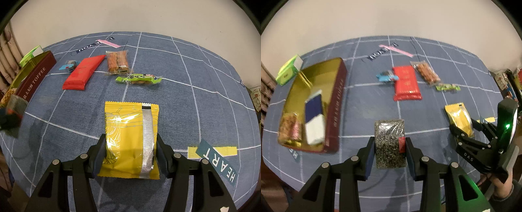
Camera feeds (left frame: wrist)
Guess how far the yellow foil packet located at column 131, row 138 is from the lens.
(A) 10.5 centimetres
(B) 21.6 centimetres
A
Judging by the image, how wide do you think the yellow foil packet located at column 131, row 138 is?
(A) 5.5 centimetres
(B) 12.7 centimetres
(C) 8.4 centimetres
A
